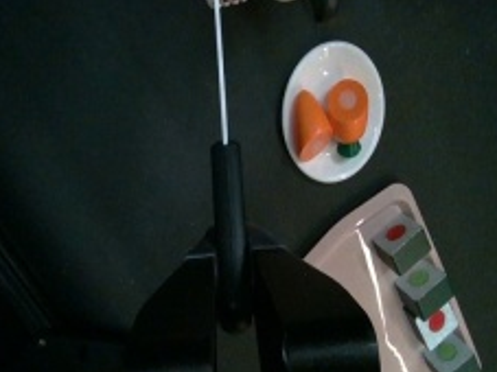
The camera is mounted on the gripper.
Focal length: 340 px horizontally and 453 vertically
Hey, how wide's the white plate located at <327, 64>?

I'd estimate 95 millimeters.

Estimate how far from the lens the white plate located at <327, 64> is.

Looks like 306 millimeters.

